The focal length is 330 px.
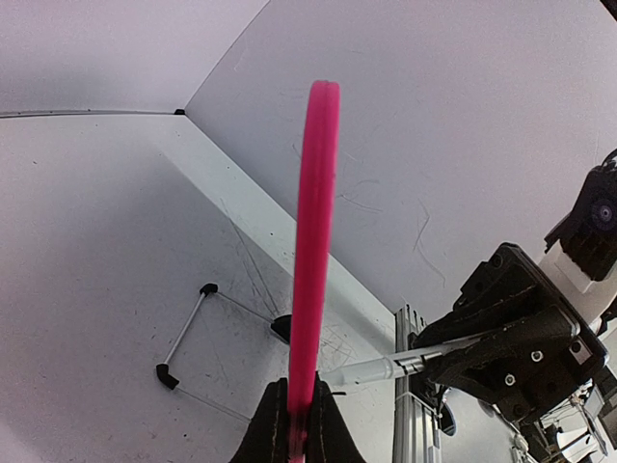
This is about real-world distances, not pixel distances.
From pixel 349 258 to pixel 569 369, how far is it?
0.635 meters

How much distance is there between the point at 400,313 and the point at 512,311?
0.649 m

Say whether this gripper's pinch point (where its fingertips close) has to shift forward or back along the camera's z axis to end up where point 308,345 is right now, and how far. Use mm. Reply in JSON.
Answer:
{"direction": "back", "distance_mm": 28}

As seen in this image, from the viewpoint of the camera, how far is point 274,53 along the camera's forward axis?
0.692 metres

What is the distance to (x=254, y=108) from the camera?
736 millimetres

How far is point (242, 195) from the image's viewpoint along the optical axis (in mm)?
646

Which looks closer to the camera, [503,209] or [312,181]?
[312,181]

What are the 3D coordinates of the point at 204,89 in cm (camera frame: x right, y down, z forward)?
(-23.9, -34.1, 75.4)

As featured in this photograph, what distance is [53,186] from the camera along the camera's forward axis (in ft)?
1.012

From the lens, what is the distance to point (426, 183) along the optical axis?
0.678 metres

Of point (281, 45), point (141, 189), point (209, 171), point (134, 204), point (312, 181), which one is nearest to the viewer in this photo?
point (312, 181)

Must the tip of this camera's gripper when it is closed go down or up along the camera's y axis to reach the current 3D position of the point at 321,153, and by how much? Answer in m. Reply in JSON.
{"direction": "up", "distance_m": 0.064}

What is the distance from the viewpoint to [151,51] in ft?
1.689

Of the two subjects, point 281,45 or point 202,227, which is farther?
point 281,45

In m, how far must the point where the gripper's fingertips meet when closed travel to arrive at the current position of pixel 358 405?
0.386

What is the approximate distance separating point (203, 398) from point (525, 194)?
28.75 inches

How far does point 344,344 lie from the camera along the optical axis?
1.669ft

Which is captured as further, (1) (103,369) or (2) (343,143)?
(2) (343,143)

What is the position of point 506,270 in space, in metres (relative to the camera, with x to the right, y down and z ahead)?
(0.119, 0.026, 0.163)

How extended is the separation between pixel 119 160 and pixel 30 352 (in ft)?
1.075

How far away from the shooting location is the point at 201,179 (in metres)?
0.576

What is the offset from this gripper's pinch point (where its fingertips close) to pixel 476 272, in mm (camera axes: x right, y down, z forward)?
(111, -22, 92)

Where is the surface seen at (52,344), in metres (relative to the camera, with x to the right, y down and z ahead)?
(-0.199, 0.096, 0.201)

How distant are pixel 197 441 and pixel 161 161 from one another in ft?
1.446

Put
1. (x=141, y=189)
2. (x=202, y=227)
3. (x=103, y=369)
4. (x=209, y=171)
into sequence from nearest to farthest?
(x=103, y=369) < (x=141, y=189) < (x=202, y=227) < (x=209, y=171)

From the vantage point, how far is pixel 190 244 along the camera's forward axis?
426 mm

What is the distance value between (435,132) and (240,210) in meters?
0.438
